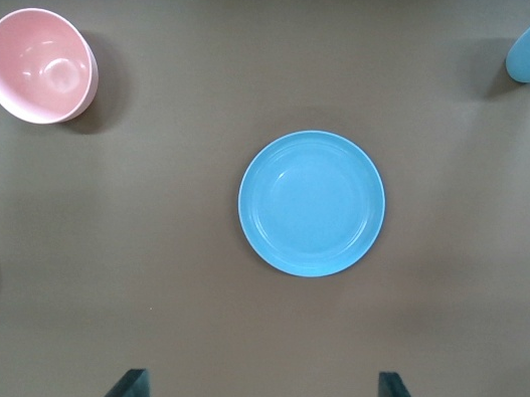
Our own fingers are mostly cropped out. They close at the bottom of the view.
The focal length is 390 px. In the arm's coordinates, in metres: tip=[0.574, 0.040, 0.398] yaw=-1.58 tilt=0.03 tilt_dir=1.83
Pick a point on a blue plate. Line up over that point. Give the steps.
Blue plate: at (312, 192)
Going straight down, the gripper lands at: (291, 247)
Offset right in the picture: about 0.029 m
Offset up in the picture: about 0.077 m
Picture right, in the arm's axes = (cos(yaw), sin(yaw)) = (cos(-1.58), sin(-1.58)) = (-0.009, -1.000)
Picture up, in the arm's axes = (-sin(yaw), cos(yaw)) = (1.000, -0.009)
Move = offset right * picture right + offset up * picture up = 0.029 * (-0.009, -1.000) + 0.077 * (1.000, -0.009) = (0.077, -0.030) m
Target = tip + move = (0.574, 0.040) + (0.077, -0.030) = (0.651, 0.010) m
Length of the move = sqrt(0.077^2 + (-0.030)^2) = 0.083 m
Lined up already (within 0.02 m)? 0.083 >= 0.02, so no
